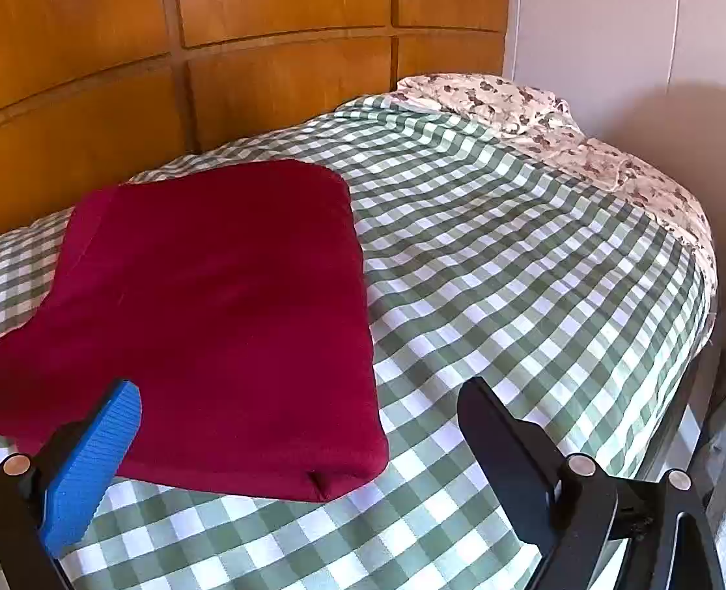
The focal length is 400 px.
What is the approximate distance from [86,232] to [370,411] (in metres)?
0.23

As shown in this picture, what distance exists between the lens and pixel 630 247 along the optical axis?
0.37m

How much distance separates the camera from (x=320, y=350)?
0.576 feet

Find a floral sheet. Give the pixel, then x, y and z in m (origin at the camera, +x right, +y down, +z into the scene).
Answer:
(558, 125), at (0.380, -0.308, 0.652)

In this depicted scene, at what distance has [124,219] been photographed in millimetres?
242

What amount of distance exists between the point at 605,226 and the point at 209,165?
46.1cm

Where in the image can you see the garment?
(208, 319)

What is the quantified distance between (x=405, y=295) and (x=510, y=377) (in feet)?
0.32

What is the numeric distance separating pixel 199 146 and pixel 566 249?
0.49 meters

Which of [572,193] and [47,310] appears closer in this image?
[47,310]

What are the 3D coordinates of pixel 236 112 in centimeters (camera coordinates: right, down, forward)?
(-17.9, -26.8, 52.7)

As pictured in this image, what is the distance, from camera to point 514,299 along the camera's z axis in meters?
0.30

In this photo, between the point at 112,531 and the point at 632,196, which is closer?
the point at 112,531

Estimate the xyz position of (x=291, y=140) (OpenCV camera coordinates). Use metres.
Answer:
(-0.089, -0.200, 0.491)

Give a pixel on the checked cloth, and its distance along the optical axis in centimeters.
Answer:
(495, 261), 33.4 centimeters

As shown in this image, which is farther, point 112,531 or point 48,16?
point 48,16

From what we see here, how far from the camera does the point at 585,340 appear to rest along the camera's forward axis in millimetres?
270

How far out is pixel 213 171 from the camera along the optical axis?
0.30 m

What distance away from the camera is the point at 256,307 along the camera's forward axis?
0.619ft

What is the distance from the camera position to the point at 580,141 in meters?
0.61
